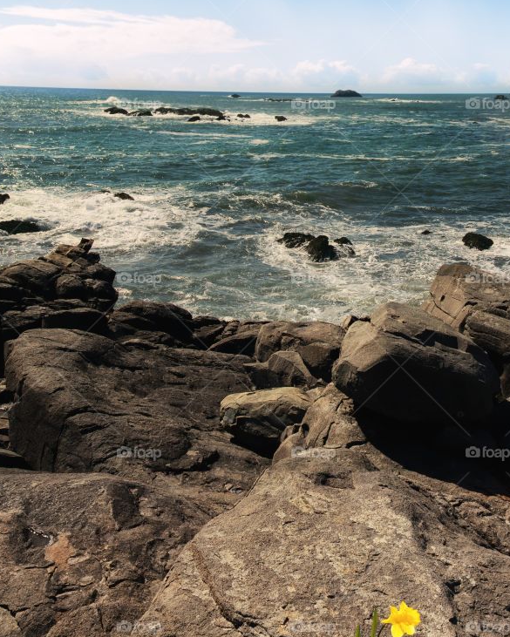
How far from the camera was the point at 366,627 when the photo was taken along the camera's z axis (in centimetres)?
382

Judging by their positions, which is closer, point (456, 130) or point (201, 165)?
point (201, 165)

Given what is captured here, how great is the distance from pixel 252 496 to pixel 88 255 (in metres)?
14.7

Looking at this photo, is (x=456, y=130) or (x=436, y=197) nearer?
(x=436, y=197)

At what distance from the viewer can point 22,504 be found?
18.5 ft

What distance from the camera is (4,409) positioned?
10.7 m

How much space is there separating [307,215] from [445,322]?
64.2ft

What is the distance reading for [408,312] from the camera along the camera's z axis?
348 inches

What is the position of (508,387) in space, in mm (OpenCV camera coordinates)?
(3833, 1039, 9269)

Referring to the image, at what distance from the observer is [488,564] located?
4541mm

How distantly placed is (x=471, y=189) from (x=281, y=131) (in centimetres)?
4034

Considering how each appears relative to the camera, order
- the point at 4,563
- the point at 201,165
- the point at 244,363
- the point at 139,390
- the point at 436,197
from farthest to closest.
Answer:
the point at 201,165, the point at 436,197, the point at 244,363, the point at 139,390, the point at 4,563

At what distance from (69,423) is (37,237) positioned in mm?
19096

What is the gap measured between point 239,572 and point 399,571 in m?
1.13

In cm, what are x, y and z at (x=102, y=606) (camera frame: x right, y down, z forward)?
(-115, 219, 472)

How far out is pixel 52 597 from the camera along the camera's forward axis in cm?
482

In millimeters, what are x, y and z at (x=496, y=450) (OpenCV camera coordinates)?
(2953, 1608, 7457)

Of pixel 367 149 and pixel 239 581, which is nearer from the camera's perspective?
pixel 239 581

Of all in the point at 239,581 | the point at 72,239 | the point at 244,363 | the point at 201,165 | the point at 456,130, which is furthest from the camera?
the point at 456,130

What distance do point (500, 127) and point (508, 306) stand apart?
71459 mm

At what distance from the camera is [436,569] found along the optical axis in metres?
4.33

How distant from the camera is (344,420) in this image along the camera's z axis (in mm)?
7558

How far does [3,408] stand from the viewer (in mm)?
10731
